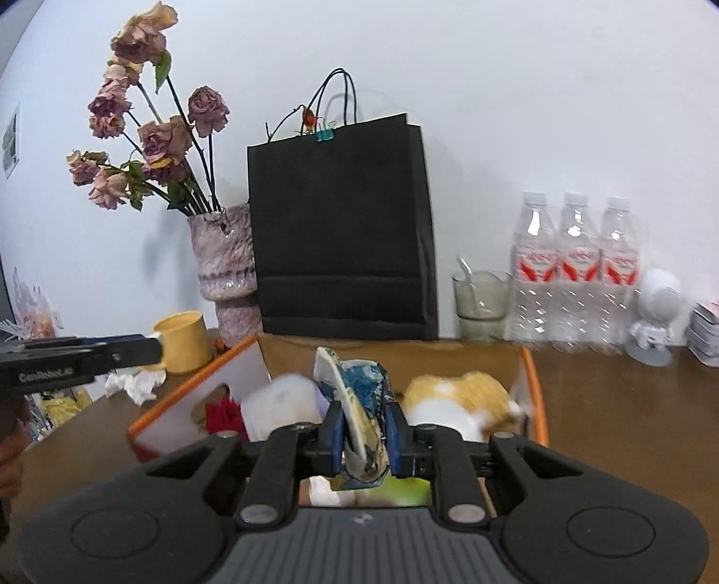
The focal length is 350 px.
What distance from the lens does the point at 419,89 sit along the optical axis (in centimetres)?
47.2

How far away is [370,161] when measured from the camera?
0.422 m

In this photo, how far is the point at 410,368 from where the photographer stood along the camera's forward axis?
1.267ft

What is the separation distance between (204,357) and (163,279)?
0.364m

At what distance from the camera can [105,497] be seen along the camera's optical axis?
0.047 m

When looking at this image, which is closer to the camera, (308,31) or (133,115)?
(308,31)

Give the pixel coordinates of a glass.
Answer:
(483,300)

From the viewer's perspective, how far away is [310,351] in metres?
0.426

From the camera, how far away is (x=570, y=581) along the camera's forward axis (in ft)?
0.100

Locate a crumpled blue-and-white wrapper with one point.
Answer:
(359,398)

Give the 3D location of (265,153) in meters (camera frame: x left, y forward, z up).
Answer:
(0.137, 0.480, 0.206)

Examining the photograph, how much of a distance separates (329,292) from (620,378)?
1.391 ft

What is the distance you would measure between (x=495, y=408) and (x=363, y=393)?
21.9 cm

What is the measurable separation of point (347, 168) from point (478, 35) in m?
0.304

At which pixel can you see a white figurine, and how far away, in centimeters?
(656, 312), 36.8 centimeters

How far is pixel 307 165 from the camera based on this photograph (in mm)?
463

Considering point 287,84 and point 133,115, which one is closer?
point 287,84

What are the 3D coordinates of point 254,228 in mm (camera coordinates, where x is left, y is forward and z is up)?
(156, 511, 97)

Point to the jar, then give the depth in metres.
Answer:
[279, 407], 0.267 metres

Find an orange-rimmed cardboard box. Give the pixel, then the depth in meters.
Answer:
(537,388), 0.260 meters

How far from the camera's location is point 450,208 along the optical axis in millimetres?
513

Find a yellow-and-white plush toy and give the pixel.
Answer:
[459, 398]
